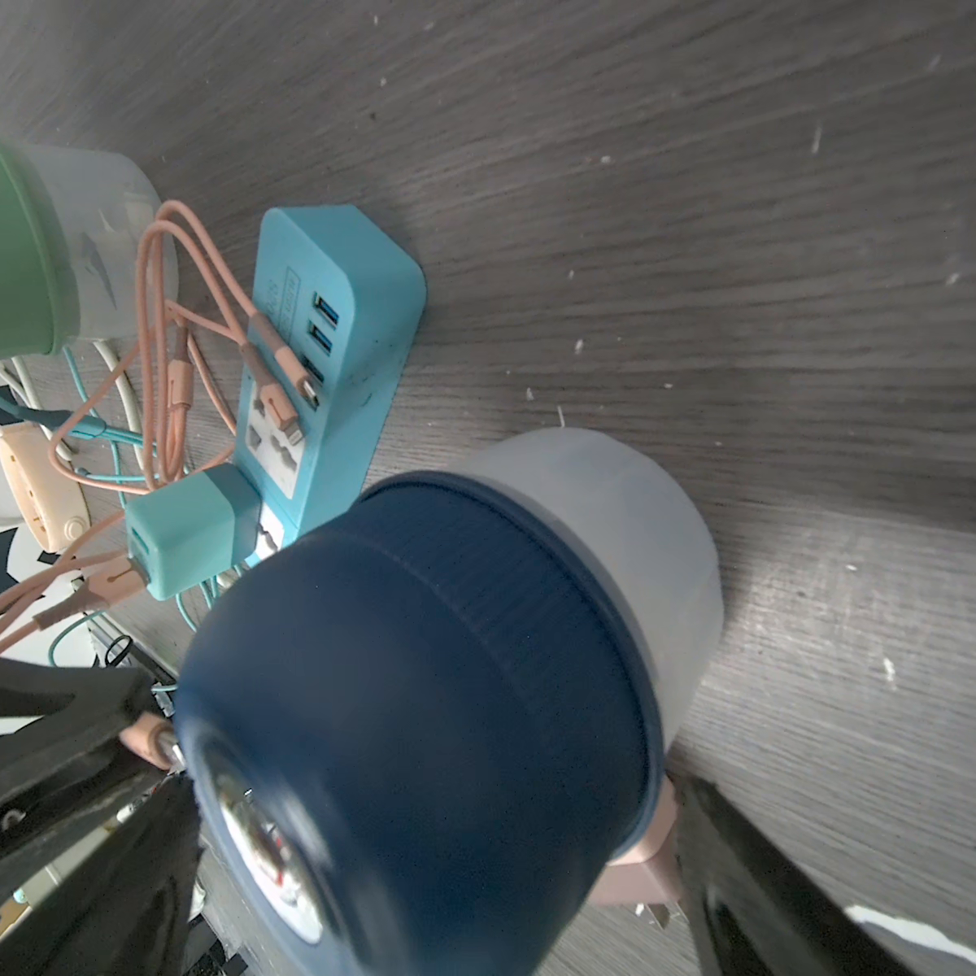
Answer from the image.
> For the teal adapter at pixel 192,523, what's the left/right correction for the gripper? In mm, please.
Left 106 millimeters
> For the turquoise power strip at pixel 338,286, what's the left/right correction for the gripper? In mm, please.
Left 38 millimeters
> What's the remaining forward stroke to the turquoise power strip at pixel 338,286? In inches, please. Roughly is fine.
4 inches
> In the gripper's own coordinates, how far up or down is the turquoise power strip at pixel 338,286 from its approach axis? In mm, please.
Up 66 millimeters
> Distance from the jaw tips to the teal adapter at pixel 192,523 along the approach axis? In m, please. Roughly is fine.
0.12 meters
